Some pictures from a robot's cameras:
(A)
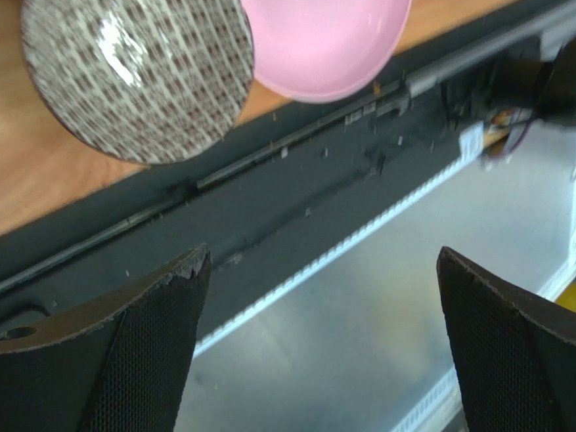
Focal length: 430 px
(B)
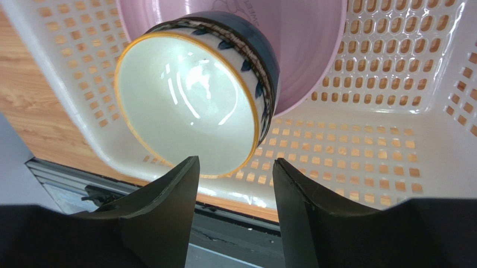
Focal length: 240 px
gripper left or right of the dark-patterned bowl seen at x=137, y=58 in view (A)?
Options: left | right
right
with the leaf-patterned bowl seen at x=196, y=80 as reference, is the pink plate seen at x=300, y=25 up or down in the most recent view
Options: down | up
up
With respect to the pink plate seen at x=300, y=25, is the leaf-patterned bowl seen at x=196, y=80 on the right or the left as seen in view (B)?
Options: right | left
left
